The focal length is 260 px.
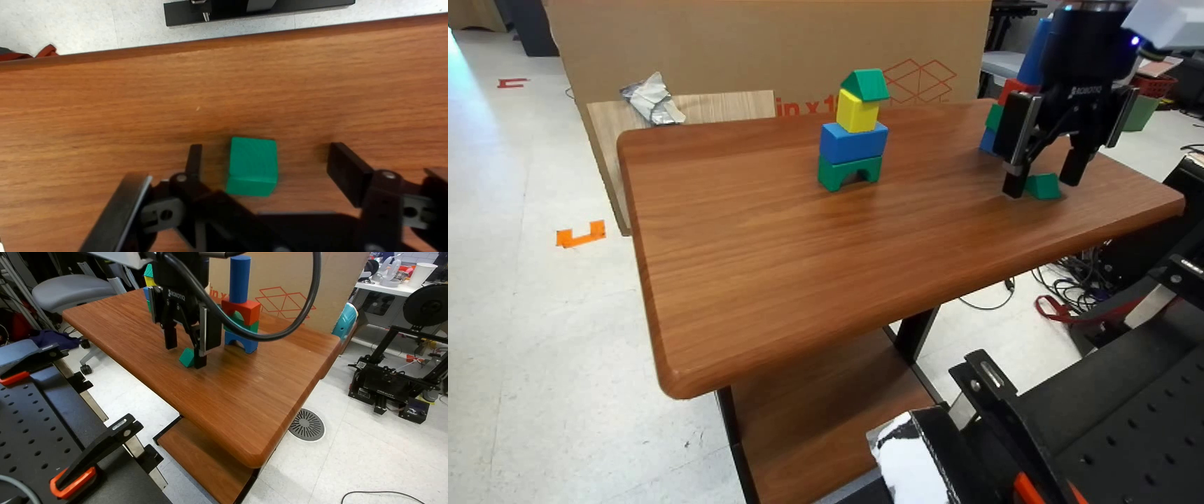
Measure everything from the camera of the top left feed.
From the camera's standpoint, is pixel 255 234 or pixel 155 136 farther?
pixel 155 136

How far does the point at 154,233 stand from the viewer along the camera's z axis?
0.12 meters

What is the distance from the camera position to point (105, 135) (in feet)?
0.55

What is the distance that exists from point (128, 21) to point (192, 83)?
0.83m

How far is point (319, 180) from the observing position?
167mm

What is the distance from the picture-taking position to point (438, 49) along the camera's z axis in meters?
0.15

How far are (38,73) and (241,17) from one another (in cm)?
74.8

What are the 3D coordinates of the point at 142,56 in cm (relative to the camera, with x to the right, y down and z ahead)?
(-5.0, -4.3, 15.8)

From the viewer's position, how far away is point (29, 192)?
0.18 metres

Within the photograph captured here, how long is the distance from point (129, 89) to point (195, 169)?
7.3cm

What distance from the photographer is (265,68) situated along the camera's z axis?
15.5cm

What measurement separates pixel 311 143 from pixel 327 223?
3.03 inches

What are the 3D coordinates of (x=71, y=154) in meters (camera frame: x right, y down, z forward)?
(-0.101, 0.018, 0.171)

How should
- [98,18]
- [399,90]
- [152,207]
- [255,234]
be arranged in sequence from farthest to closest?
[98,18], [399,90], [152,207], [255,234]

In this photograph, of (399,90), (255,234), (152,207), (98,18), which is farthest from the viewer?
(98,18)

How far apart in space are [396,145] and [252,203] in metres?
0.10

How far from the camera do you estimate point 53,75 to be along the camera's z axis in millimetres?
162

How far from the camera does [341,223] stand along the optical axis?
91 mm

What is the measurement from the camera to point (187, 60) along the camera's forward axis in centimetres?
15.6

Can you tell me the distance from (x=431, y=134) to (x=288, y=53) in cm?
10.2

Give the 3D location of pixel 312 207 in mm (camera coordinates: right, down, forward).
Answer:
(59, 54, 170)

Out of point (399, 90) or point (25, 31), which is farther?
point (25, 31)

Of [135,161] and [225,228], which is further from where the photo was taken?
[135,161]
